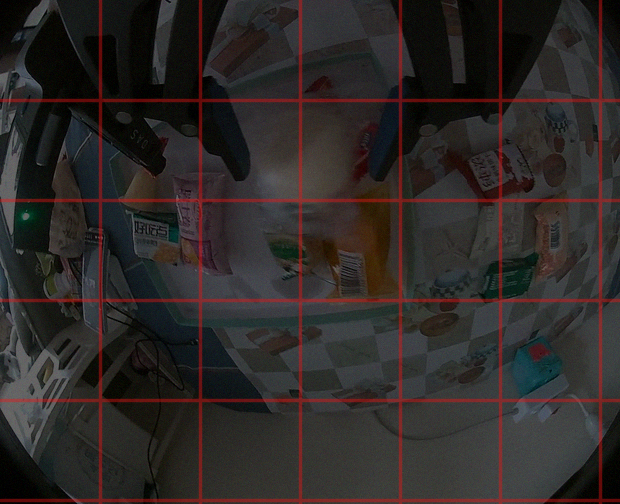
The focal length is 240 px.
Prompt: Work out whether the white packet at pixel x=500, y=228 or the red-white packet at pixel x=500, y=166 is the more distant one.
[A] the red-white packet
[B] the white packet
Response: B

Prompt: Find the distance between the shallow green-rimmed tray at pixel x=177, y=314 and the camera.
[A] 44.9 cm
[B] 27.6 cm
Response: B

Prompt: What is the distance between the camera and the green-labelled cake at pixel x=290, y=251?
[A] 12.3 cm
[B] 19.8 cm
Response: B

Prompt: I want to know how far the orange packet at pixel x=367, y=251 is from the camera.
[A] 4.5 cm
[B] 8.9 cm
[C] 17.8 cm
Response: C

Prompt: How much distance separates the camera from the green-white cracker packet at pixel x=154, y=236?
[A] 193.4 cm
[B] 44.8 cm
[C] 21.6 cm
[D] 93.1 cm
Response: C

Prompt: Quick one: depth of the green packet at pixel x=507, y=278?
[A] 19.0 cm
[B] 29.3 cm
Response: A

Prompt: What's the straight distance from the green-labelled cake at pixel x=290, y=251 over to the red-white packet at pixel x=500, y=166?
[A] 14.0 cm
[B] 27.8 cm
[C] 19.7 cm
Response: C

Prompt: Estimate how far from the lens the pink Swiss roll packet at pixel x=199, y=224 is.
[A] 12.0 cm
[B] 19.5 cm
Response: B

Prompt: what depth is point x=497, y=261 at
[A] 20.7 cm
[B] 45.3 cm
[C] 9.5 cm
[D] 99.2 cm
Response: A

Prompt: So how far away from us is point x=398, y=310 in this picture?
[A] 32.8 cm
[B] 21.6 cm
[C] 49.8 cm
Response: B

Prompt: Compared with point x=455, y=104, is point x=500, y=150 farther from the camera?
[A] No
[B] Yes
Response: B

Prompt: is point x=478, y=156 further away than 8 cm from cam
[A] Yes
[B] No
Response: A

